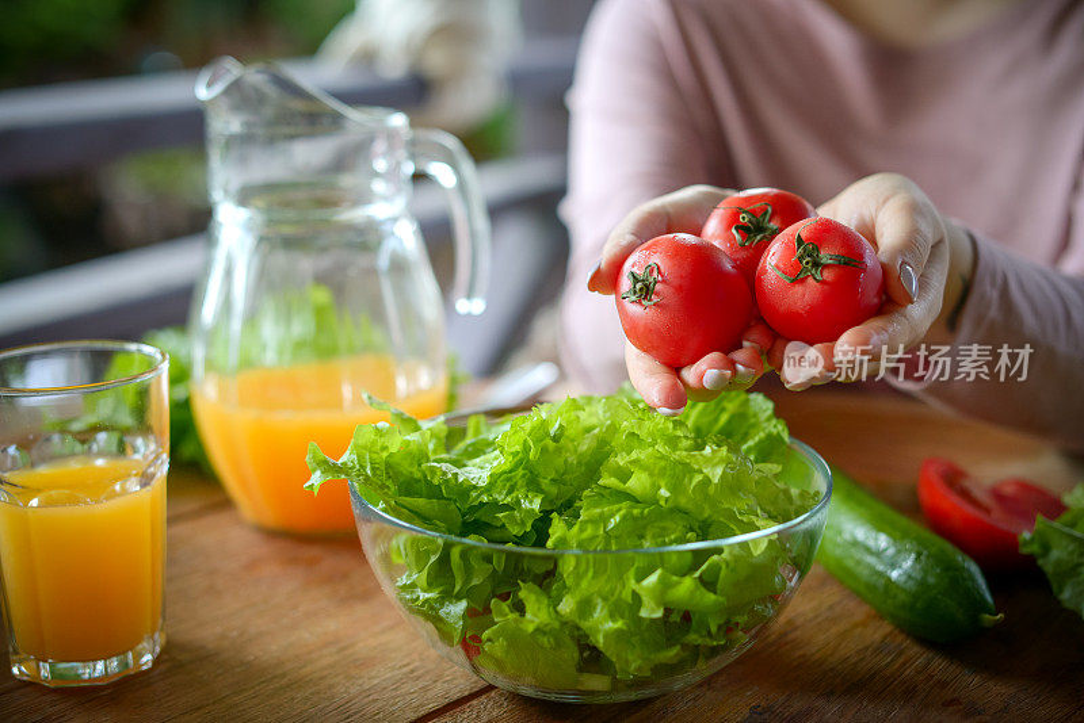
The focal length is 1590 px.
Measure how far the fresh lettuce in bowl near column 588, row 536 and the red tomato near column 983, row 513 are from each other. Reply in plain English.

Measured in 3D, the distance from the fresh lettuce in bowl near column 588, row 536 to the red tomato near column 983, row 513 is 25.8 cm.

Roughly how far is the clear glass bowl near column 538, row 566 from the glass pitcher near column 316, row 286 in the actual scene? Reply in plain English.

The straight-line distance between the clear glass bowl near column 538, row 566 and the glass pitcher near column 316, row 286 is 31.4 cm.

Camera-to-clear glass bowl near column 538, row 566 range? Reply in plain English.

The z-distance from the camera to the clear glass bowl near column 538, row 566 is 65.5 cm.

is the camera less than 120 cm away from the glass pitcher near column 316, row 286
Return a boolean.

True

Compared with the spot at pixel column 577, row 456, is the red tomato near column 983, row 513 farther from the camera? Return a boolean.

True

